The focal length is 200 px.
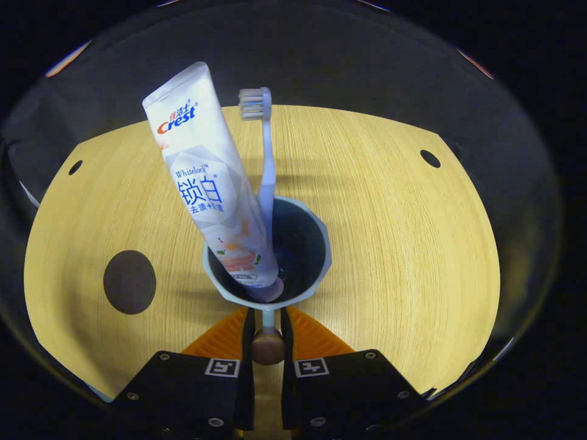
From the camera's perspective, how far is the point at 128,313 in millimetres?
153

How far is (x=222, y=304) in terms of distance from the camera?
18.3 centimetres

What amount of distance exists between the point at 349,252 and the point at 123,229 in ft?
1.009

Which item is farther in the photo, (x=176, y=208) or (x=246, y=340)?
(x=176, y=208)

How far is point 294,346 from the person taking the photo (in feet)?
0.275

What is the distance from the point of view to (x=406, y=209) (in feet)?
0.857

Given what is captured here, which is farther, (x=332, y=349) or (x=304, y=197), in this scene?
(x=304, y=197)

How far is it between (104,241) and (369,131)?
508 millimetres

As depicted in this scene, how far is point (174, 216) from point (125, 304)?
15.4cm

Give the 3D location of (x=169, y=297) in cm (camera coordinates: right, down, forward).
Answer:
(-13.9, 10.2, 17.5)

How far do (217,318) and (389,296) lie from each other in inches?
7.99

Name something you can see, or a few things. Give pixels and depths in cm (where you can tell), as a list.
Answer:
- pale blue cup (315, 268)
- light blue toothbrush (265, 152)
- dark round coaster (128, 283): 17.0 cm
- white toothpaste tube (210, 183)
- wooden table (409, 245): 23.8 cm

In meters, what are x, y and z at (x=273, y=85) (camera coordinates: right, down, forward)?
(-0.026, -0.291, 0.288)

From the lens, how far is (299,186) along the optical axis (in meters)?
0.255

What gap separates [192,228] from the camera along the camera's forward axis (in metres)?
0.214

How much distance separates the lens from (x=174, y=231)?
0.210 meters

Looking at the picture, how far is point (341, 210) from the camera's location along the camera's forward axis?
24.7 centimetres
